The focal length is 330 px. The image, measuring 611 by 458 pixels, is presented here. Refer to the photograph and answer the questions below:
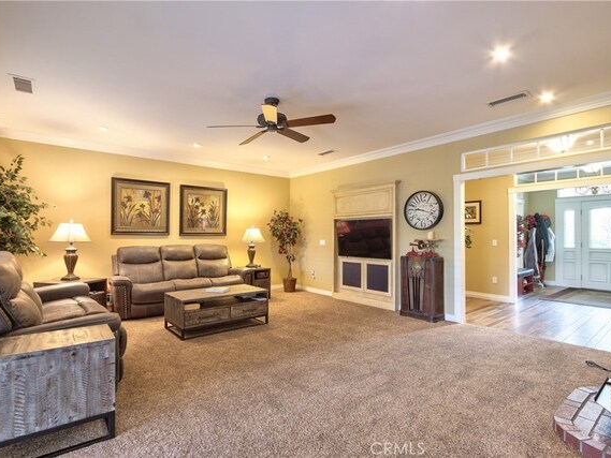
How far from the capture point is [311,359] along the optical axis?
127 inches

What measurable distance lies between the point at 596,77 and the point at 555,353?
2712mm

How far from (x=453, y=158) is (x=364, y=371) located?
3.34 meters

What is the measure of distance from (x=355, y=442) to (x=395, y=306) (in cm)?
365

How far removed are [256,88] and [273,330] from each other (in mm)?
2816

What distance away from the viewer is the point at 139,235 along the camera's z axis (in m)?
5.65

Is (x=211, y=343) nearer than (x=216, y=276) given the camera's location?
Yes

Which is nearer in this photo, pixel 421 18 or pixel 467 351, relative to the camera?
pixel 421 18

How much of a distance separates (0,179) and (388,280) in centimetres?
547

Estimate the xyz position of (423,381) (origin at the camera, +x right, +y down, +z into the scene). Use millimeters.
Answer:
(982, 1274, 2799)

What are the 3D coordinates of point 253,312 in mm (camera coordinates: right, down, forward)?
(-674, 1087, 4293)

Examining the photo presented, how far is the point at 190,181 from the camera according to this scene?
245 inches

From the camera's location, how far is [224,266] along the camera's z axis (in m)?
5.98

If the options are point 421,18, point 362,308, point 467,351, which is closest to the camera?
point 421,18

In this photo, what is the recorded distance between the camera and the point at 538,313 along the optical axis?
5282mm

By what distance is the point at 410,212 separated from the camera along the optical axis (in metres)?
5.33

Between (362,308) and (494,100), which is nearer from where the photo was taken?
(494,100)

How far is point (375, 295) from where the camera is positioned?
5786 millimetres

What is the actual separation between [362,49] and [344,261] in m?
4.31

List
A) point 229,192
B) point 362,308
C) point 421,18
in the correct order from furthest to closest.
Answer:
point 229,192 > point 362,308 > point 421,18

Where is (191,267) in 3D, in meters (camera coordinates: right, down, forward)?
(-1.97, 0.67, 5.68)

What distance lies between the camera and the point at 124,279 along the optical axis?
182 inches

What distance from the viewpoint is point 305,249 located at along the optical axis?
7.28 meters
